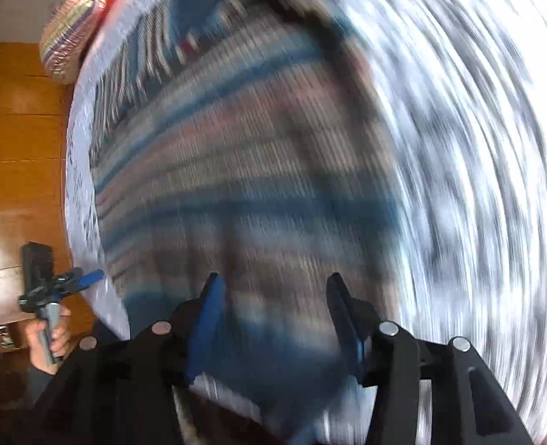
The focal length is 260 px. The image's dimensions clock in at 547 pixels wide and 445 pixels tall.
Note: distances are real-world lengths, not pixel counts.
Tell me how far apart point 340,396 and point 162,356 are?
14.7 centimetres

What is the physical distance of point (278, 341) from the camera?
0.18 metres

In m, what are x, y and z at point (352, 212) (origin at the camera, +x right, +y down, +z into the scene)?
(0.043, -0.006, 0.136)

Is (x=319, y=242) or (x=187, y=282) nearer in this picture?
(x=319, y=242)

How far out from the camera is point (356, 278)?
139 mm

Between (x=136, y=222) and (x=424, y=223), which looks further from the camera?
(x=136, y=222)

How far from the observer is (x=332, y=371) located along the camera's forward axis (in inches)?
6.14

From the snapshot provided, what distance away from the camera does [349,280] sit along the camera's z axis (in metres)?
0.14

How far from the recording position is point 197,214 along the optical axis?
0.22 metres

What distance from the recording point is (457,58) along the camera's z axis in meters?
0.09

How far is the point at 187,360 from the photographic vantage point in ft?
0.22

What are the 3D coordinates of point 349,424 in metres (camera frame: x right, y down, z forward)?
(0.058, 0.154, 0.145)

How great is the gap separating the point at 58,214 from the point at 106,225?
172.5cm

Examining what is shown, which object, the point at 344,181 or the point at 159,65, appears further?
the point at 159,65

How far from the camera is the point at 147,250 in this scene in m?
0.29

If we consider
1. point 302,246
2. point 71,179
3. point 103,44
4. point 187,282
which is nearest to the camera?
point 302,246

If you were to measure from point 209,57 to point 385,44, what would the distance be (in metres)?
0.15

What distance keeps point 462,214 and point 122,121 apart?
411mm

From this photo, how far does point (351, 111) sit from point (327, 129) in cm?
1.8

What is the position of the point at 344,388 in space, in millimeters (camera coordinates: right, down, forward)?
(50, 118, 151)

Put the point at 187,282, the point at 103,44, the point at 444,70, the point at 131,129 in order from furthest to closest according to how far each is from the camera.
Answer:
the point at 103,44
the point at 131,129
the point at 187,282
the point at 444,70

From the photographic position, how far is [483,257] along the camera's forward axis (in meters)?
0.10

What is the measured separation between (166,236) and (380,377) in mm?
246
